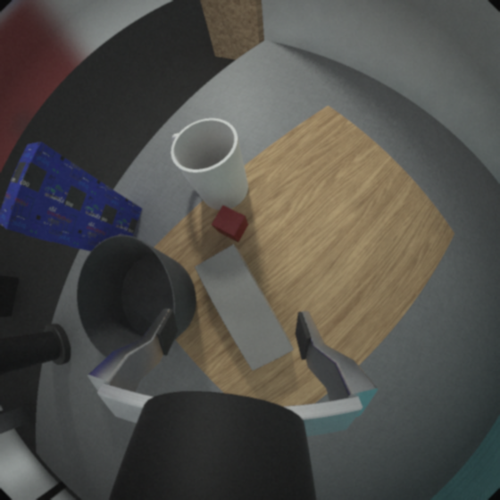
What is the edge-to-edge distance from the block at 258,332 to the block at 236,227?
1 centimeter

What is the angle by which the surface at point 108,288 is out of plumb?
6°

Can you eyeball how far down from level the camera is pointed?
80°

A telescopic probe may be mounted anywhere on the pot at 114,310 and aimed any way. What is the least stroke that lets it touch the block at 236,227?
7 centimeters

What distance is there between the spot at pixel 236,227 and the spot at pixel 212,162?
11 centimeters

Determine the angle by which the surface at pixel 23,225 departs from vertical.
0°

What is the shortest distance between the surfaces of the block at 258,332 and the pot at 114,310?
2 centimeters

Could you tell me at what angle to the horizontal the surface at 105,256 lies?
84°

